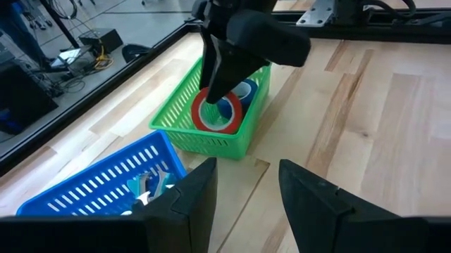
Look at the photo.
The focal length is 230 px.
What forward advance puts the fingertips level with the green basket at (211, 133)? 12.5cm
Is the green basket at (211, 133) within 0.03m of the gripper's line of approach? no
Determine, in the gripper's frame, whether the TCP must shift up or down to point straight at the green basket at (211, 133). down
